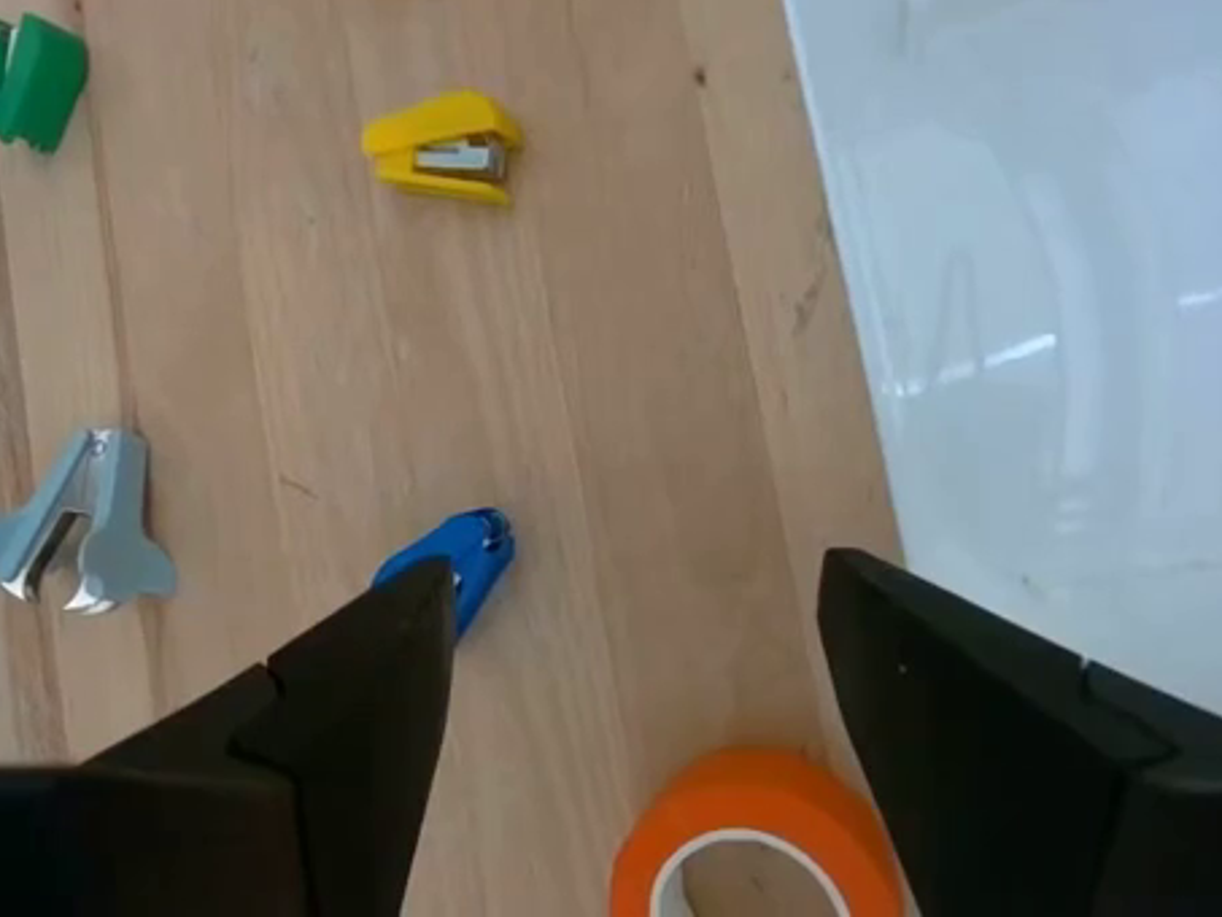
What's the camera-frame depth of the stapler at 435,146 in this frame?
22.2 centimetres
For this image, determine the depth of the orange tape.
18.1 centimetres
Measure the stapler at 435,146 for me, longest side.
3.8 centimetres
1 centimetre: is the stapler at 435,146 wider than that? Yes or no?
yes
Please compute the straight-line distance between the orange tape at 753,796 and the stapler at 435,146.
17.0 centimetres
